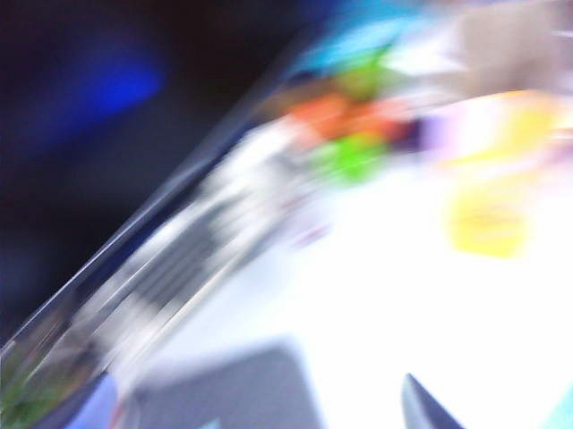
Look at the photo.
How far does the camera sit from the bag at pixel (488, 210) in inches? A rough figure will do. Tell me briefly.

About 19 inches.

I'm trying to tell which is farther from the camera, pixel (264, 371) or pixel (402, 160). Tell me briefly.

pixel (402, 160)

Which lies at the greater depth: pixel (413, 361) or pixel (106, 349)? Tell me briefly.

Pixel (106, 349) is further away.

Which is farther out, pixel (380, 329) or pixel (439, 413)? Tell me briefly.

I think pixel (380, 329).

Less than 16 inches from the camera: is that where pixel (431, 340) is? Yes or no?

no

